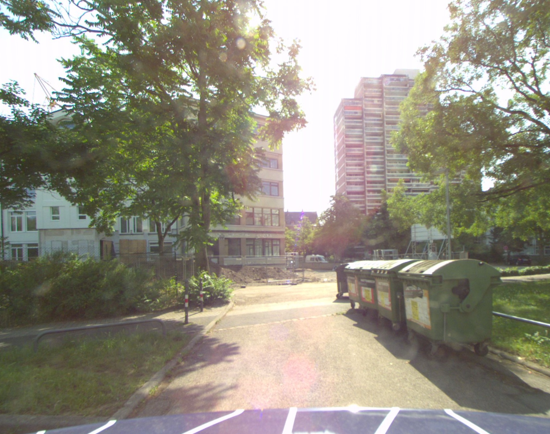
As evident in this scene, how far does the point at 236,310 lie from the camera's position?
10.1 m

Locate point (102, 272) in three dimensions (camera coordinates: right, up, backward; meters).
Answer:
(-5.33, -1.75, -9.65)

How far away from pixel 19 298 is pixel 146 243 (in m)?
35.4

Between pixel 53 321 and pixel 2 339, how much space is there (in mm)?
1139

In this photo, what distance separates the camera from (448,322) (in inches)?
136

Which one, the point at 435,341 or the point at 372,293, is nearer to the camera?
the point at 435,341

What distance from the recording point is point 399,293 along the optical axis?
4.86 meters

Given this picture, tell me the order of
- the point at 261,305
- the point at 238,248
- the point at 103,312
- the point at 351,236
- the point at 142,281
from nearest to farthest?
1. the point at 103,312
2. the point at 142,281
3. the point at 261,305
4. the point at 238,248
5. the point at 351,236

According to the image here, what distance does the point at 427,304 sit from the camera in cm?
431

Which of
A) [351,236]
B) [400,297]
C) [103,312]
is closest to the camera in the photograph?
[400,297]

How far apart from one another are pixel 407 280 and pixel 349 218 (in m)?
46.3

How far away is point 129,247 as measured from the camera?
41606 mm

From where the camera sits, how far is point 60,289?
8.77 meters

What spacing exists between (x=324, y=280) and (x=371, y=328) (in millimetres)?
19186

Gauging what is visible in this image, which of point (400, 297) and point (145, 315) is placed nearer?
point (400, 297)

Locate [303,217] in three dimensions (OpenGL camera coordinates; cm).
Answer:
(603, -31, -6044)

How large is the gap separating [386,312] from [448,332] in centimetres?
246

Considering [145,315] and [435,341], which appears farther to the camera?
[145,315]

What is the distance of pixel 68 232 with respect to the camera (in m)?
38.4

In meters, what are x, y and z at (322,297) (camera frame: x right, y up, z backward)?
(2.40, -3.93, -14.22)

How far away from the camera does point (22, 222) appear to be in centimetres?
4199

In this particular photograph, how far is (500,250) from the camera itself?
152 ft

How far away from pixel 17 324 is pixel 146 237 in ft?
116
